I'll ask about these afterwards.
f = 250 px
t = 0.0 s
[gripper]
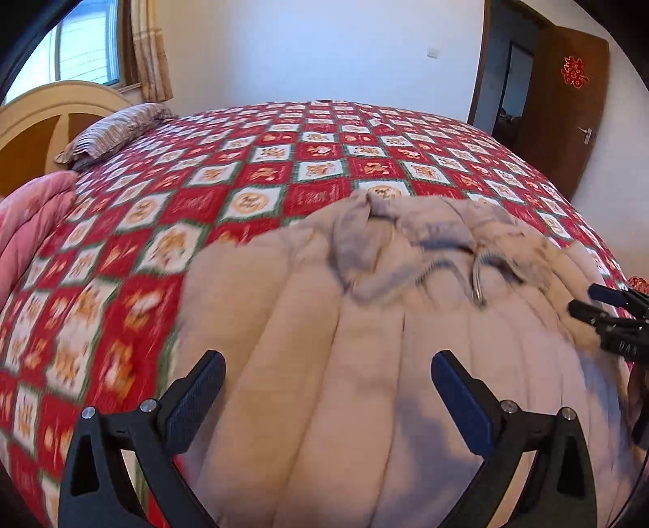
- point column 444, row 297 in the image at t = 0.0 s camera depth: 19.3 cm.
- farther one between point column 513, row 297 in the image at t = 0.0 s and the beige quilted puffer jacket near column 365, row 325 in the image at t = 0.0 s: Point column 513, row 297 in the image at t = 0.0 s.
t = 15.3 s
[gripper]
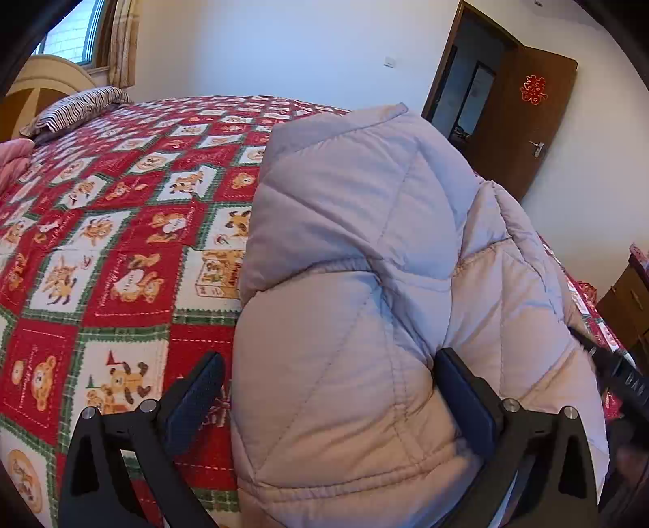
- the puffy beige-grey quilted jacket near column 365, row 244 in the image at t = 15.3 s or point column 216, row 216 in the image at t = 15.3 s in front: The puffy beige-grey quilted jacket near column 365, row 244 in the image at t = 15.3 s.
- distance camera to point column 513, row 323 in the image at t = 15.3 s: 9.7 cm.
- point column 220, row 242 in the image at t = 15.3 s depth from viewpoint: 20.0 cm.
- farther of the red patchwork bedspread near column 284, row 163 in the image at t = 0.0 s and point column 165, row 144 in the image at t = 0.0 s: Point column 165, row 144 in the image at t = 0.0 s.
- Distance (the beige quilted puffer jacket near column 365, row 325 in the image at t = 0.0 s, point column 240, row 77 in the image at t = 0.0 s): 210.8 cm.
